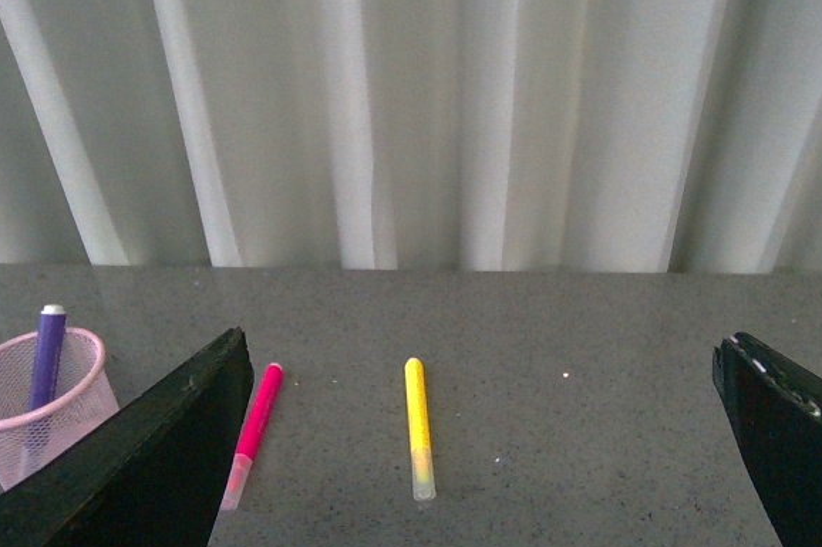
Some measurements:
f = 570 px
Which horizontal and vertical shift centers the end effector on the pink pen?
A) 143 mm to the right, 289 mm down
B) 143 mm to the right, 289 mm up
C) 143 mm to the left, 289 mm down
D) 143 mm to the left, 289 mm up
C) 143 mm to the left, 289 mm down
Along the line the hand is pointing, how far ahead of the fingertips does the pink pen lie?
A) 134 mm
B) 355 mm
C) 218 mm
C) 218 mm
